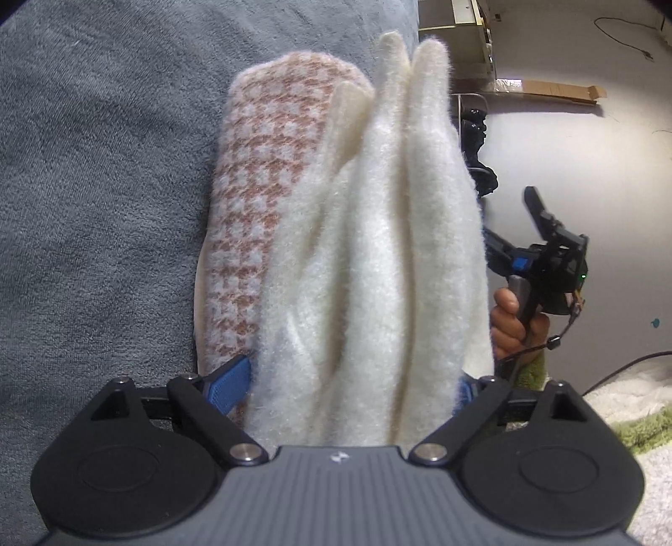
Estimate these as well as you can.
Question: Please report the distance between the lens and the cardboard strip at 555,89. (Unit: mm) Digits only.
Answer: 1084

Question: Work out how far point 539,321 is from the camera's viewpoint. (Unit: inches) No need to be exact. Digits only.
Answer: 12

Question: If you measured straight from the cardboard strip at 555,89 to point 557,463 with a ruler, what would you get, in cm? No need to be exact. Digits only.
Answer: 183

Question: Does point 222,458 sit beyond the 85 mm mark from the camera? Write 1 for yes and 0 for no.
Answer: 0

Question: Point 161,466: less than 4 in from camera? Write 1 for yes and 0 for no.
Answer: 1

